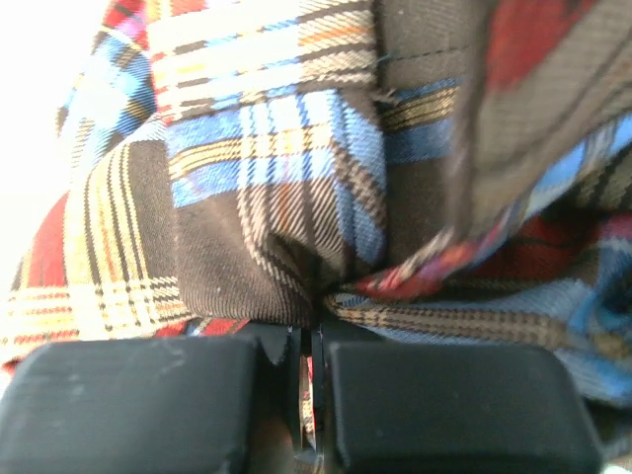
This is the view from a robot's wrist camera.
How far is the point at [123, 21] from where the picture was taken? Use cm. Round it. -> 14
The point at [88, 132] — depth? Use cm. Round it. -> 14
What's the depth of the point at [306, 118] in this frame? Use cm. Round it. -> 9
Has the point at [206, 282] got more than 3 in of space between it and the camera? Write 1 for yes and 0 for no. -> 1
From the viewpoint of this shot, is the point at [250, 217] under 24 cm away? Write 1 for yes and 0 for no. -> 1
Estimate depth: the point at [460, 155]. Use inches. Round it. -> 4
